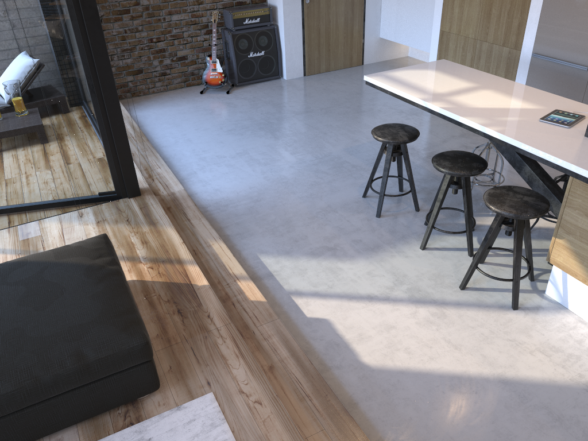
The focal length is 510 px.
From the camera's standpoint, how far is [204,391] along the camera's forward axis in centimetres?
238

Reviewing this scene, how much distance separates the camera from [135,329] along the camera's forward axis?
2.24m

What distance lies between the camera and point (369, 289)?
3256 millimetres

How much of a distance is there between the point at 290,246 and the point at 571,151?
1.87 m

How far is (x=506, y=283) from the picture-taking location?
3.25 m

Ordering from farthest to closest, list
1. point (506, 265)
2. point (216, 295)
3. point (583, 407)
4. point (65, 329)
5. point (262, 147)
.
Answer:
point (262, 147) → point (506, 265) → point (216, 295) → point (583, 407) → point (65, 329)

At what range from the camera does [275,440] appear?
2.15 meters

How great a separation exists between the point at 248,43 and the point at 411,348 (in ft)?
16.8

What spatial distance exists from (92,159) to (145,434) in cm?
230

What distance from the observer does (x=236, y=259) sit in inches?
134

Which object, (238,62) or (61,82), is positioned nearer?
(61,82)

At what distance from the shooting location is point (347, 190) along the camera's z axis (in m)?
4.36

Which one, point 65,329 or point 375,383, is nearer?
point 65,329

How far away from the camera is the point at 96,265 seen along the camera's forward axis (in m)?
2.62

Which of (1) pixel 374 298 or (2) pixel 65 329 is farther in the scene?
(1) pixel 374 298

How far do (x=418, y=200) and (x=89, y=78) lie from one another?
2.63m

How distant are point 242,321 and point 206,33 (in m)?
4.97

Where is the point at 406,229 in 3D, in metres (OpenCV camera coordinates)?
(0.84, 0.01, 3.81)

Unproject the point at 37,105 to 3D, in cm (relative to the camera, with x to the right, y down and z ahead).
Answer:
(-177, -85, 352)

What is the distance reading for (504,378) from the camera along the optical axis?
262cm

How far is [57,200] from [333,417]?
2.77 m

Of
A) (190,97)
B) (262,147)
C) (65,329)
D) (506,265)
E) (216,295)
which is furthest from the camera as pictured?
(190,97)

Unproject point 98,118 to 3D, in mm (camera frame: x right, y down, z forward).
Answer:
(-1392, -785, 3624)
